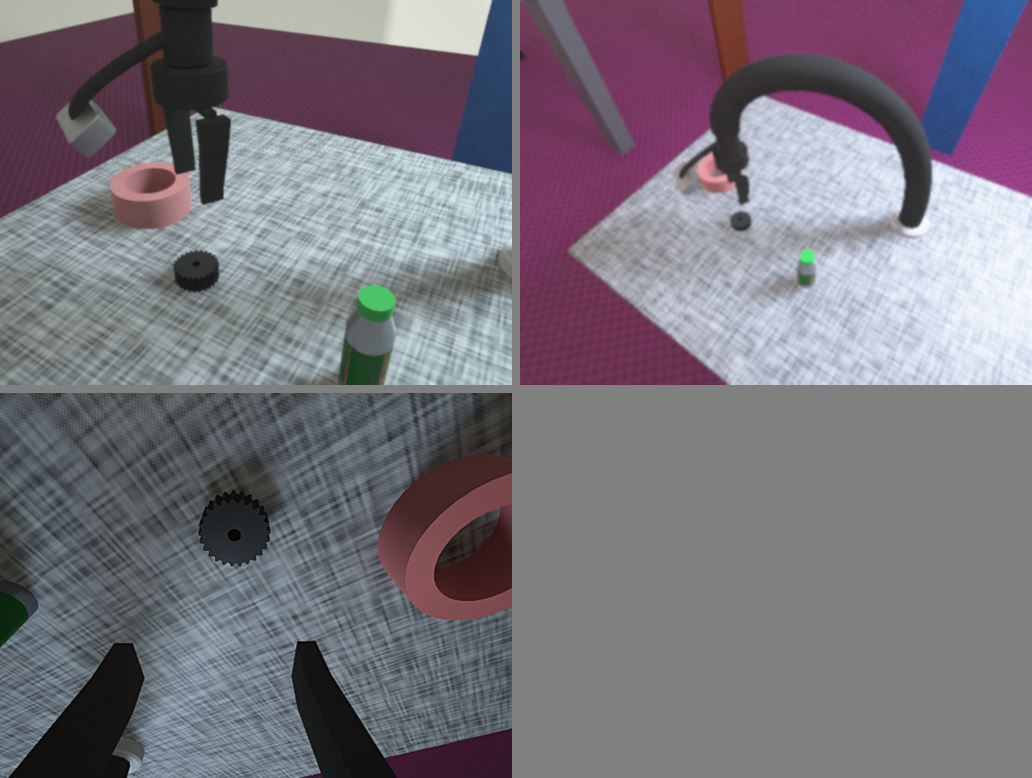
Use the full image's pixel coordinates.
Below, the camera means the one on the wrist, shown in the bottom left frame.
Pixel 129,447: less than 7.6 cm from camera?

No

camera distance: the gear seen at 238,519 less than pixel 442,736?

Yes

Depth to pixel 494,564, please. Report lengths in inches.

9 in

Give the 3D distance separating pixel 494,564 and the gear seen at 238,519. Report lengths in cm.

21 cm

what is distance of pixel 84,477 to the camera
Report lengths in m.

0.19 m

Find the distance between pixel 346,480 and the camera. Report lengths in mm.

205 mm

